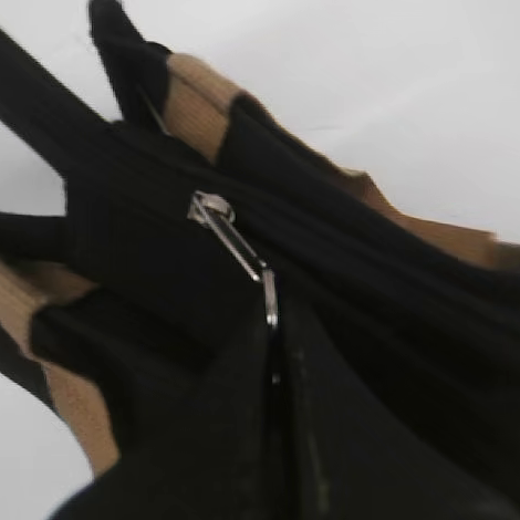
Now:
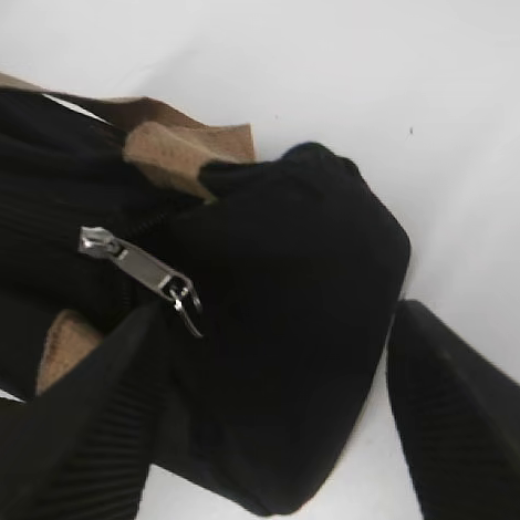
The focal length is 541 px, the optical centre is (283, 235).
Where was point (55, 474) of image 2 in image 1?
on the gripper
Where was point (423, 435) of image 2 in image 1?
on the gripper
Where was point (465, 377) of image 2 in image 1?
on the gripper
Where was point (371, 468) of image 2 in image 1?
out of view
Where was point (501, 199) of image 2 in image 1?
out of view
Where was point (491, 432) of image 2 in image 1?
on the gripper
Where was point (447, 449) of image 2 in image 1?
on the gripper
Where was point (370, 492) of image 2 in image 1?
out of view
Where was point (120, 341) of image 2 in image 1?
on the gripper
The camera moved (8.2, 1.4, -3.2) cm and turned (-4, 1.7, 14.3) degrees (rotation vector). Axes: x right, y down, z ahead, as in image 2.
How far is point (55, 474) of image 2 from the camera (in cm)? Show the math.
Same point in image 1: it moves with the camera, so can't triangulate
Depth ≈ 6.3 cm
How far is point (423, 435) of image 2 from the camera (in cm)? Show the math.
Same point in image 1: it moves with the camera, so can't triangulate
Depth ≈ 9.9 cm
